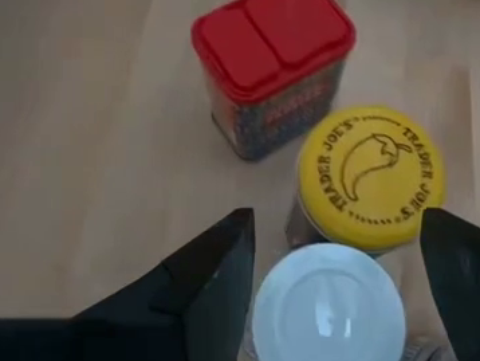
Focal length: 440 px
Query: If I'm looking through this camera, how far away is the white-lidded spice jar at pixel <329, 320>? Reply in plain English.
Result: As far as I can tell, the white-lidded spice jar at pixel <329, 320> is 124 millimeters from the camera.
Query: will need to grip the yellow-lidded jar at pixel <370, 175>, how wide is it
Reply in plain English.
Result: The real-world width of the yellow-lidded jar at pixel <370, 175> is close to 48 millimeters.
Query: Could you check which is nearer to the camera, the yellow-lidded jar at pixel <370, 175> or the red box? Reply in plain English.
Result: Comparing the yellow-lidded jar at pixel <370, 175> with the red box, the nearer to the camera is the yellow-lidded jar.
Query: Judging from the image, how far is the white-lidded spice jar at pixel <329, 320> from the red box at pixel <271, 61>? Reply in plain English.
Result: The distance from the white-lidded spice jar at pixel <329, 320> to the red box is 106 millimeters.
